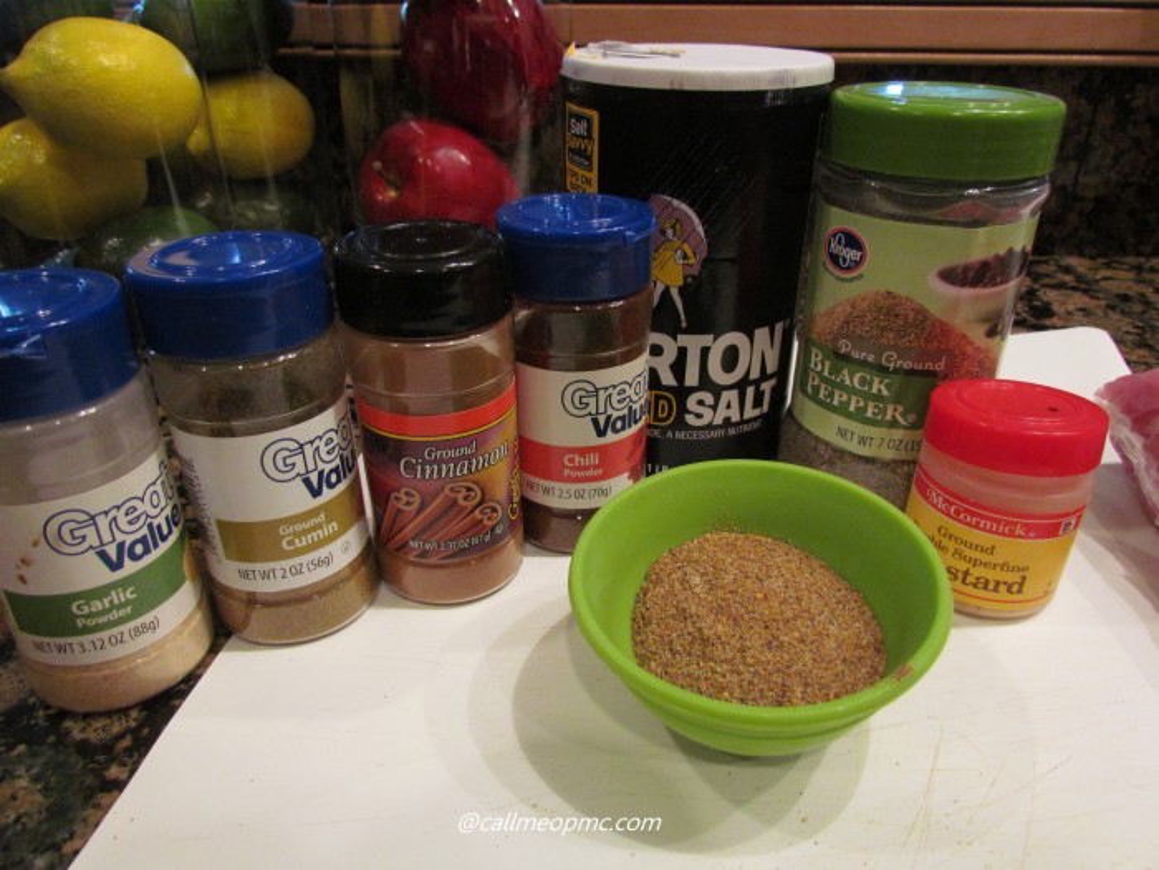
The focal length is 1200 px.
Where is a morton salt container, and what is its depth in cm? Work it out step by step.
Position in the image: (706, 222)
Opposite edges: (686, 47), (732, 454)
Size in the image = √((732 - 686)² + (454 - 47)²) = 410 px
True size ≈ 12.4 cm
Depth = focal length × true size / size in the image = 1200 × 12.4 / 410 = 36.3 cm
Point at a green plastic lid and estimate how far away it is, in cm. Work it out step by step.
Position in the image: (944, 130)
Opposite edges: (828, 126), (1062, 133)
Size in the image = √((1062 - 828)² + (133 - 126)²) = 234 px
True size ≈ 6.5 cm
Depth = focal length × true size / size in the image = 1200 × 6.5 / 234 = 33.3 cm
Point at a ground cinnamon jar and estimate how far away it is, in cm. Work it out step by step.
Position in the image: (434, 403)
Opposite edges: (414, 221), (457, 599)
Size in the image = √((457 - 414)² + (599 - 221)²) = 380 px
True size ≈ 10.4 cm
Depth = focal length × true size / size in the image = 1200 × 10.4 / 380 = 32.8 cm
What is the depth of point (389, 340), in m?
0.318
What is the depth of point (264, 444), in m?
0.312
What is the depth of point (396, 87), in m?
0.422
